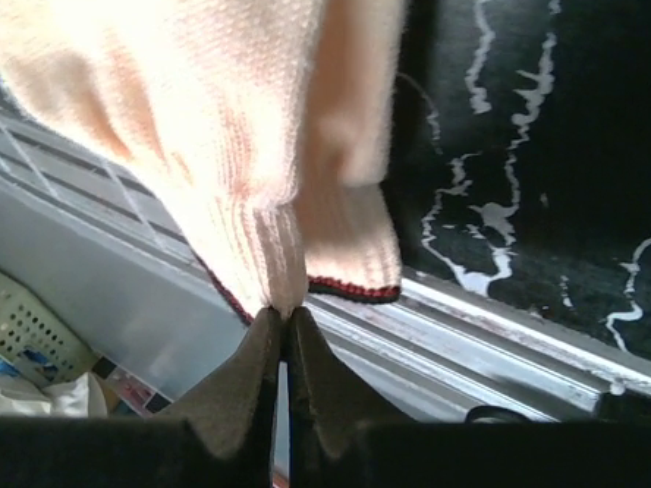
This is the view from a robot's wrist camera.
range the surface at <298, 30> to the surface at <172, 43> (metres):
0.028
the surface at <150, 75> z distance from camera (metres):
0.129
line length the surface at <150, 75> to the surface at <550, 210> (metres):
0.093
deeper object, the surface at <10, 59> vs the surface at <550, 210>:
surface at <10, 59>
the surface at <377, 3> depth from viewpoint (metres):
0.098
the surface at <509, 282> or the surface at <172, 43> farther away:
surface at <509, 282>
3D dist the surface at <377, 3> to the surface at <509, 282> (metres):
0.080
